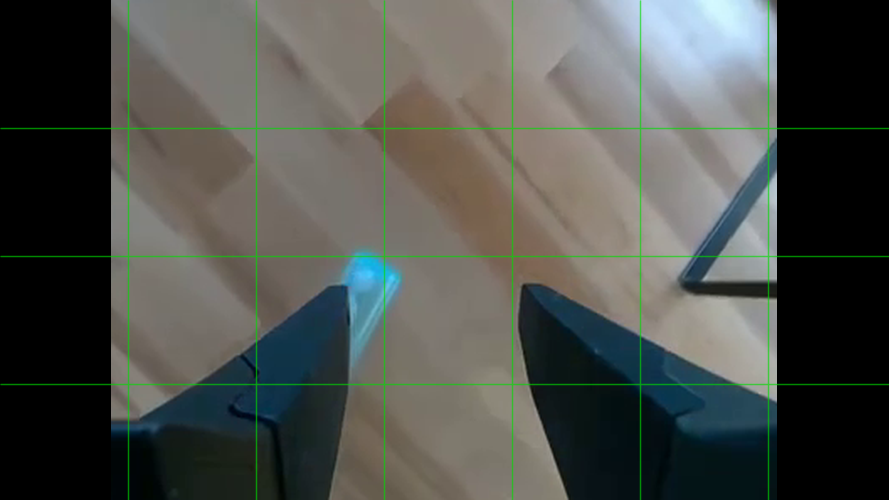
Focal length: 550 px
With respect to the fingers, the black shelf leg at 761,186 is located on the right.
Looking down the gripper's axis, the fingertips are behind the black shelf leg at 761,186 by 207 mm.
